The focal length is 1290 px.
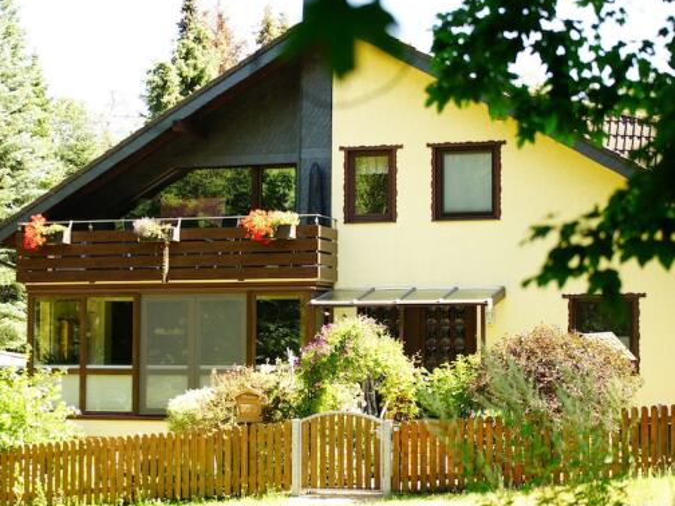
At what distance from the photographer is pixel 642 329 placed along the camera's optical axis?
2074 cm

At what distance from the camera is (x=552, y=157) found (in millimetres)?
21312

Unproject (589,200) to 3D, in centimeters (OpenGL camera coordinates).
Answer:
(414, 87, -2112)

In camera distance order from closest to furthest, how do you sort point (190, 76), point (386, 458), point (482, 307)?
point (386, 458) < point (482, 307) < point (190, 76)

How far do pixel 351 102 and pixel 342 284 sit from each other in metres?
19.8

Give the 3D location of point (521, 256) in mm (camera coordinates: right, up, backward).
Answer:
(3079, -56, -21573)

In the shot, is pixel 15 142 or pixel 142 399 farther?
pixel 15 142

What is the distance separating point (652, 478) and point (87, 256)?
1096 cm

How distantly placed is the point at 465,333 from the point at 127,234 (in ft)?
19.6

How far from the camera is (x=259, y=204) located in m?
23.3

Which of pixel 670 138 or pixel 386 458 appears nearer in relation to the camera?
pixel 670 138

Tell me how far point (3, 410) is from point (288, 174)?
24.8ft

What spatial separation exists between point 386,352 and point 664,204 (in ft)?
44.2

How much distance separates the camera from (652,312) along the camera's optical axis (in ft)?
68.0

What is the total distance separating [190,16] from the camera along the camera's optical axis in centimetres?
4241

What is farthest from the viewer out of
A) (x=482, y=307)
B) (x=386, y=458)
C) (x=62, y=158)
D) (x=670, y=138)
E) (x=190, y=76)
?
(x=62, y=158)

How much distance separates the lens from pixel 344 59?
7.44ft

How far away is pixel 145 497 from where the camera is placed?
16.7 m

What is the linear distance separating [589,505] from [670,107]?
267cm

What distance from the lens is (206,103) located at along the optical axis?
2235cm

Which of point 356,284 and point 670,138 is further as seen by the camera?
point 356,284

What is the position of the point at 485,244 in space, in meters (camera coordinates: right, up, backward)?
(2.48, 0.15, -21.61)

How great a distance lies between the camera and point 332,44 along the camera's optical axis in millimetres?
2271
